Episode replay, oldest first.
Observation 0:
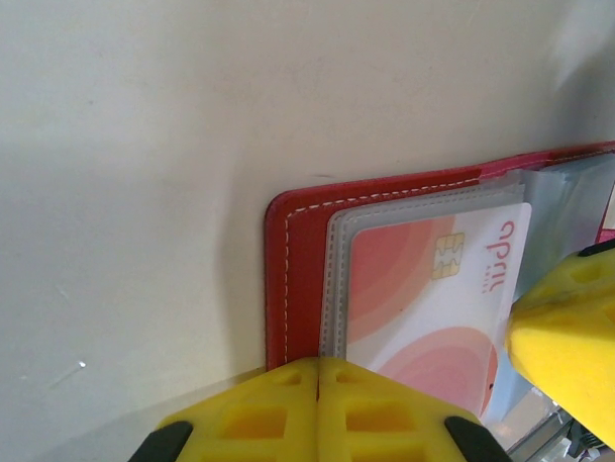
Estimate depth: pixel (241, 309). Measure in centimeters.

7.6

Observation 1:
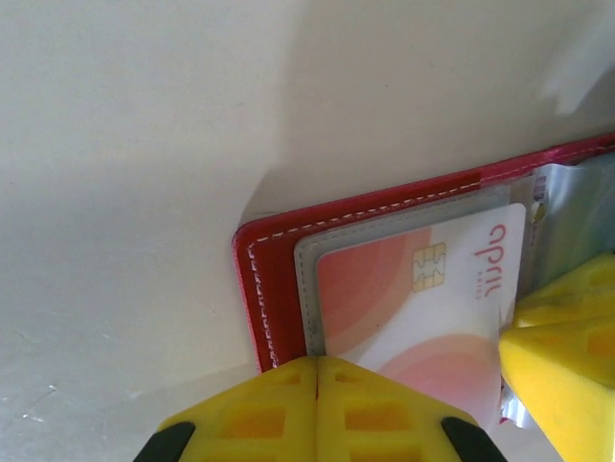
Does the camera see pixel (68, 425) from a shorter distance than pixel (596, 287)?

yes

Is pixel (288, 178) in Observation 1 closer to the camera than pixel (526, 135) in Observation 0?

yes

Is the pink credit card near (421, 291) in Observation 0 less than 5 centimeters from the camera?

no

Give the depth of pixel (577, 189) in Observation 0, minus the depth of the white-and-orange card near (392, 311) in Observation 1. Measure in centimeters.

3.4

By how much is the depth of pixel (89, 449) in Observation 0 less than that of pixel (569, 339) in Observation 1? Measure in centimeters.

2.1

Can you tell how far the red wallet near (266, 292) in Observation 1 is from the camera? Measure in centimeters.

8.1

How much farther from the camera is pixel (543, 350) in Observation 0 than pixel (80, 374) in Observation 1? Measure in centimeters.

3.0

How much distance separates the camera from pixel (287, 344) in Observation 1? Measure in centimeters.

8.8

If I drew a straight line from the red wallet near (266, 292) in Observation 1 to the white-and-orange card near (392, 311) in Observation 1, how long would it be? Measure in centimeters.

3.3

